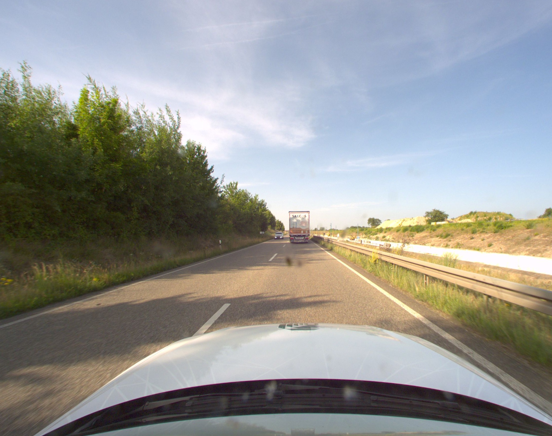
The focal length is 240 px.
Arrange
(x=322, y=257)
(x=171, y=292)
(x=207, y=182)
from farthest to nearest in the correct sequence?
(x=207, y=182), (x=322, y=257), (x=171, y=292)

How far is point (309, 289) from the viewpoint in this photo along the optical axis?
6.30m

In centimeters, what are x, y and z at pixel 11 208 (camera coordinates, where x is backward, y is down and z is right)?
(-963, -31, -945)

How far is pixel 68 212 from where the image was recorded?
39.4 ft

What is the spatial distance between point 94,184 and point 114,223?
278 cm

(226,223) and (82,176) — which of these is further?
(226,223)

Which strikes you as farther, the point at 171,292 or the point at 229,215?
the point at 229,215

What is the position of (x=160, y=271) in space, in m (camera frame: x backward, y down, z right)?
(-10.17, 2.18, -4.61)

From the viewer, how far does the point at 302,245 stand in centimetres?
2644

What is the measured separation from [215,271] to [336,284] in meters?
5.15

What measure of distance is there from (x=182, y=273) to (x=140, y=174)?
8.18 meters

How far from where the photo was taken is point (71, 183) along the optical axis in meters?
11.7

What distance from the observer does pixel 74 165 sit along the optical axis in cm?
1098

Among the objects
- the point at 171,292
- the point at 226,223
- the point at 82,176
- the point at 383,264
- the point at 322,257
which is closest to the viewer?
the point at 171,292

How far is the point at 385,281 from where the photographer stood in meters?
7.01

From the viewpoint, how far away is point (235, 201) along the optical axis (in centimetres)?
4660

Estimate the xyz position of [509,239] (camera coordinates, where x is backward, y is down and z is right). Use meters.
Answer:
(-45.90, 4.43, 47.76)

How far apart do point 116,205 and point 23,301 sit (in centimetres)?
1118

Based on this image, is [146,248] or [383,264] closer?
[383,264]

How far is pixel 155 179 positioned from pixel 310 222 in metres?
18.1

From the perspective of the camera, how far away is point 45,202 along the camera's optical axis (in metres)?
10.2

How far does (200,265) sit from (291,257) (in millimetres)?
5247

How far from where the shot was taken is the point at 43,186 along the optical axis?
10602 mm
